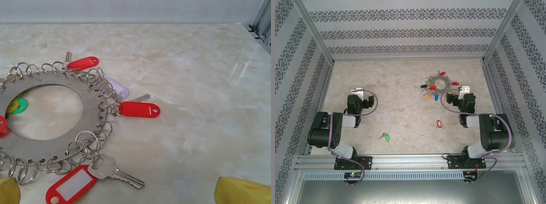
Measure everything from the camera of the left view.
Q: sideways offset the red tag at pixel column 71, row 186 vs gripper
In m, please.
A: left 0.039 meters
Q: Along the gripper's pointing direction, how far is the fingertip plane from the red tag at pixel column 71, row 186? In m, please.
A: 0.056 meters
